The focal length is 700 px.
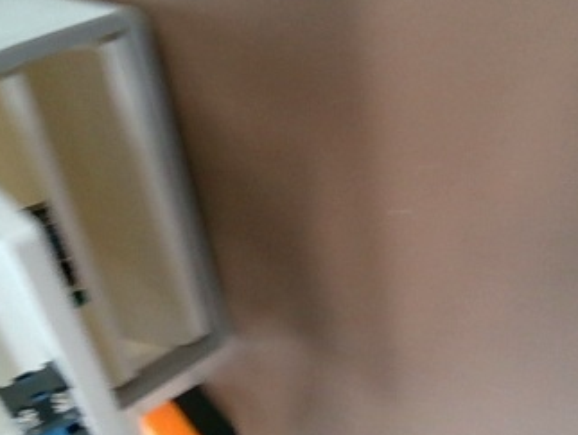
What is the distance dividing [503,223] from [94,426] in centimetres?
21.0

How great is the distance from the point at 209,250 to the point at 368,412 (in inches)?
7.04

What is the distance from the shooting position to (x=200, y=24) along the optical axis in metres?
0.406

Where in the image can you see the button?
(54, 419)

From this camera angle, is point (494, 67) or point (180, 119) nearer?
point (494, 67)

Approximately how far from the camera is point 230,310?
1.824 feet

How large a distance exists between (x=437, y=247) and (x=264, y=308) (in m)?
0.207

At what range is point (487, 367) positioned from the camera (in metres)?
0.324

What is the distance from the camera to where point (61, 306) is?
292 millimetres

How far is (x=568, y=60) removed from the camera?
223 millimetres

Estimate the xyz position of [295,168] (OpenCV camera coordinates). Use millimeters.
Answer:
(4, -27, 388)

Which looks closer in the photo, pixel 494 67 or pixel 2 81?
pixel 494 67

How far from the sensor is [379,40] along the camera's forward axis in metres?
0.291

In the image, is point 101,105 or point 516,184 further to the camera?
point 101,105

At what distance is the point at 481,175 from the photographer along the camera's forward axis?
0.908 feet

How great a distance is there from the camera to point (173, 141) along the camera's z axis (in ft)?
1.633

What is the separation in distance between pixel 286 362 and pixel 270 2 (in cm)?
26.9

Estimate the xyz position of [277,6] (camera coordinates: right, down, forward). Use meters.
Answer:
(-0.005, -0.102, 0.340)
